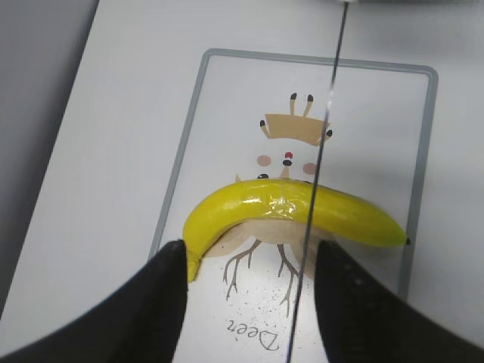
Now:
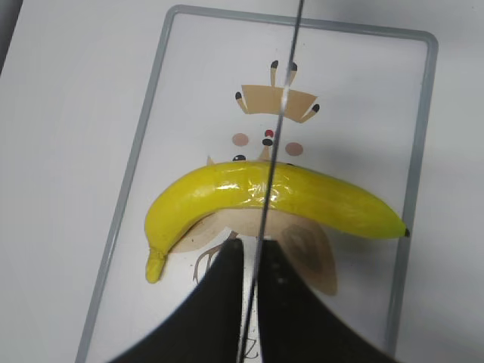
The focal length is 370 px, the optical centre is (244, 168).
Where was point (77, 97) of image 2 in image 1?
[128, 126]
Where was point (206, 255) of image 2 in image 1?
[234, 260]
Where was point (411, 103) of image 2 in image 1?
[413, 129]
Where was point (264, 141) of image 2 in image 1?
[284, 162]
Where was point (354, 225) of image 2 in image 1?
[361, 234]
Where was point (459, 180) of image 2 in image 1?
[458, 196]
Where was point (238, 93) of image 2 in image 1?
[262, 121]
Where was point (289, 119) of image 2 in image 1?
[306, 142]
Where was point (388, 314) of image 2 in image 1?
hidden
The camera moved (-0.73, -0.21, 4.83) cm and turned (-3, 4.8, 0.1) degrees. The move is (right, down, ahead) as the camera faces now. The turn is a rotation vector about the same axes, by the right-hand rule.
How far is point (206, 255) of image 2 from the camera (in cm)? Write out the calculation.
Same point in image 1: (234, 260)
Lens distortion: small
With the camera's turn undone = (234, 260) rotated by (3, -4.8, -0.1) degrees = (203, 240)
Disparity in y = 240 - 255 = -15 px
Pixels from centre = 240 - 168 = 72 px
Depth = (focal length * move down - pixels from centre * move ahead) / disparity = (370 * (-0.21) - 72 * 4.83) / (-15) = (-77.7 - 347.76) / (-15) = -425.46 / (-15) = 28.4 cm
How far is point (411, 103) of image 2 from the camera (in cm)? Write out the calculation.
Same point in image 1: (413, 129)
Lens distortion: small
With the camera's turn undone = (413, 129) rotated by (3, -4.8, -0.1) degrees = (378, 111)
Disparity in x = 378 - 411 = -33 px
Pixels from centre = 378 - 244 = 134 px
Depth = (focal length * move right - pixels from centre * move ahead) / disparity = (370 * (-0.73) - 134 * 4.83) / (-33) = (-270.1 - 647.22) / (-33) = -917.32 / (-33) = 27.8 cm
